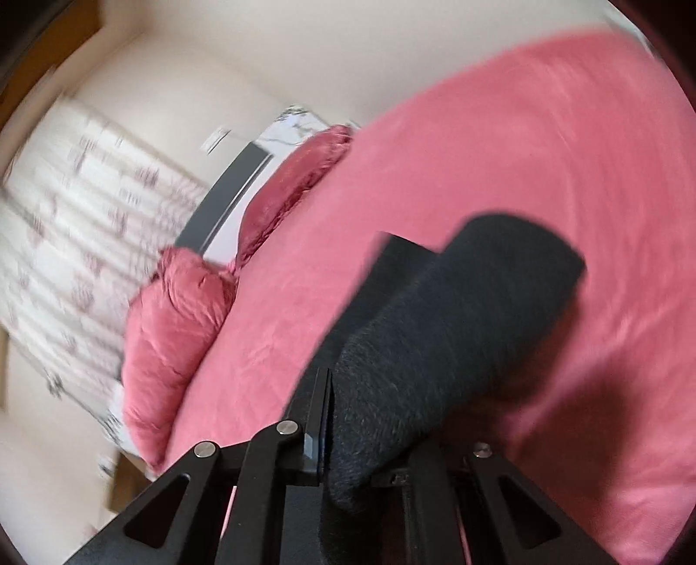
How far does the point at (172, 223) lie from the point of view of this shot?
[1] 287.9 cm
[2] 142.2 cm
[2] 142.2 cm
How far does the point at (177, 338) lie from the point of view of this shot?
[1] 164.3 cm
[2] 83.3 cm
[2] 83.3 cm
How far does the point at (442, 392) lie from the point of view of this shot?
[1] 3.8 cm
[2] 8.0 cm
[2] 8.0 cm
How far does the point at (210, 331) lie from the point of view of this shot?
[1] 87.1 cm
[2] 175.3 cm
[1] 87.1 cm
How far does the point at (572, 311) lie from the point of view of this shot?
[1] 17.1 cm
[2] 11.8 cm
[2] 11.8 cm
